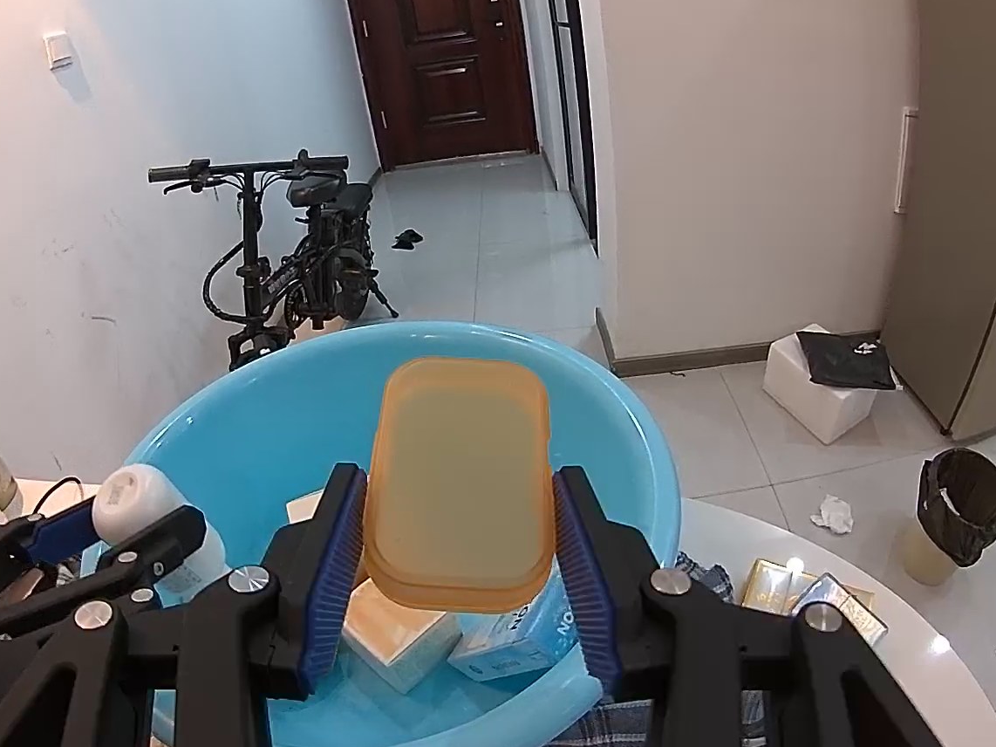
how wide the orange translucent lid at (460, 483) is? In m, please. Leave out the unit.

0.04

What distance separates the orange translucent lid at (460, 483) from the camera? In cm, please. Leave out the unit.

10

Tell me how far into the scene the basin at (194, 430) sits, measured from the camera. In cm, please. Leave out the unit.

31

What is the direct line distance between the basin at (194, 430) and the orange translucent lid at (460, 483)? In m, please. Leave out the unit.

0.27

